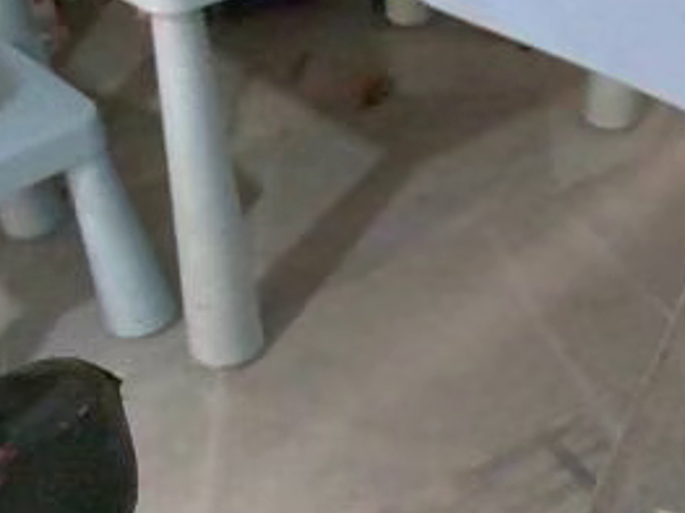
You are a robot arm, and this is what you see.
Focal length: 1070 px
<question>Which is more close to camera, the surface at <248, 454> or the surface at <14, 480>? Use a full sentence.</question>
<answer>Weighing the surface at <248, 454> against the surface at <14, 480> for camera distance, the nearer is the surface at <14, 480>.</answer>
<question>Check whether the distance from the camera to the surface at <76, 128> is below 0.4 m.</question>
<answer>nope</answer>
<question>From the surface at <306, 501>, how far is the surface at <248, 454>? (Unit: m) Use a full sentence.</question>
<answer>A string stretched from the surface at <306, 501> to the surface at <248, 454> would measure 0.085 m.</answer>
<question>The surface at <329, 420> — depth? (Unit: m) Use a full sentence.</question>
<answer>By my estimate, the surface at <329, 420> is 1.099 m from the camera.</answer>
<question>what is distance of the surface at <306, 501> to the camera
(Unit: m) Use a full sentence.</question>
<answer>By my estimate, the surface at <306, 501> is 1.025 m from the camera.</answer>
<question>What's the as-the-crow-flies distance from the surface at <14, 480> to the surface at <76, 128>? (Unit: m) Use a full sentence.</question>
<answer>The distance separating the surface at <14, 480> and the surface at <76, 128> is roughly 0.994 m.</answer>
<question>So how far away from us is the surface at <264, 347> in this picture? (Unit: m) Use a full sentence.</question>
<answer>The surface at <264, 347> is at a depth of 1.181 m.</answer>
